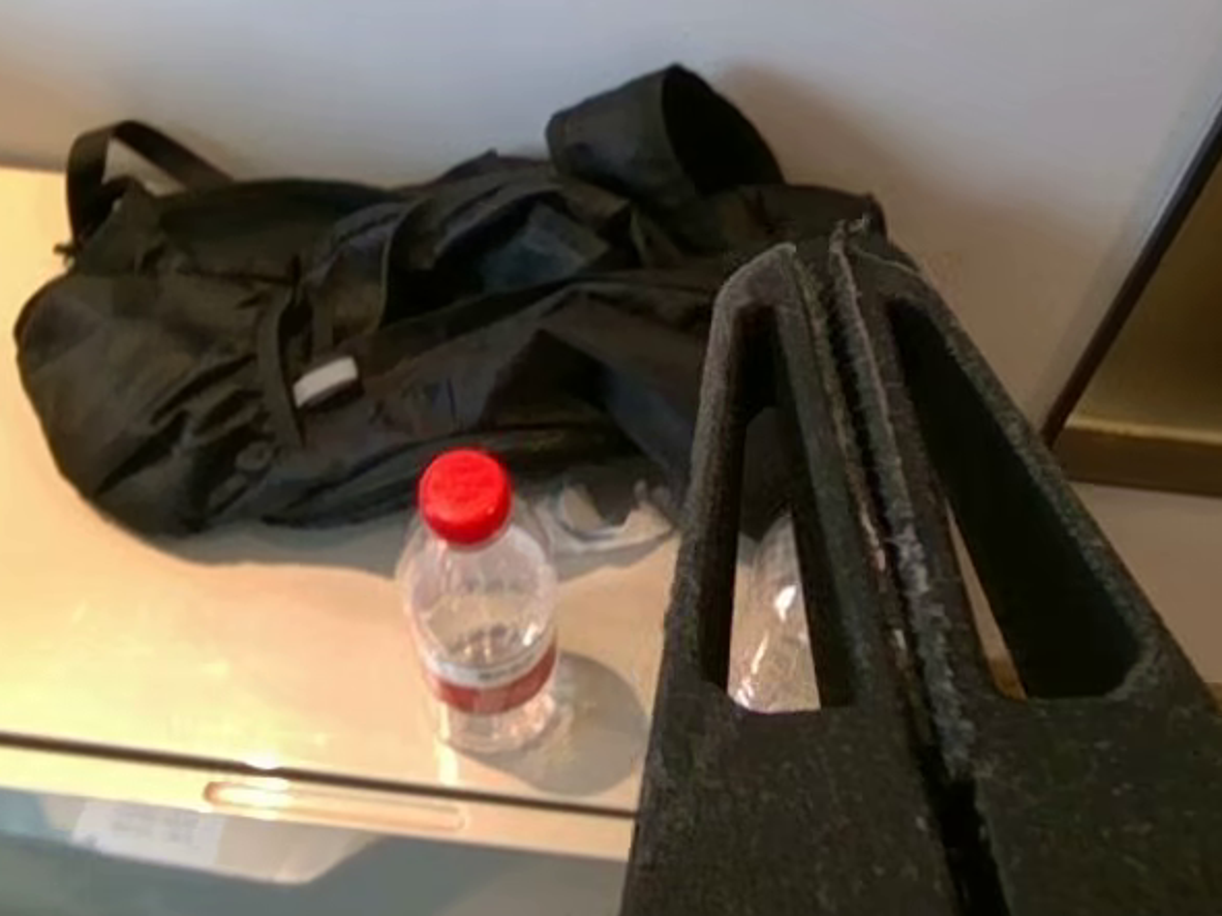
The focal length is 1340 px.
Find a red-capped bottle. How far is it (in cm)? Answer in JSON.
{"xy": [478, 598], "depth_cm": 49.4}
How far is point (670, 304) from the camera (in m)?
0.600
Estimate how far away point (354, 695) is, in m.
0.631
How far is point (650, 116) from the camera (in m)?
0.646
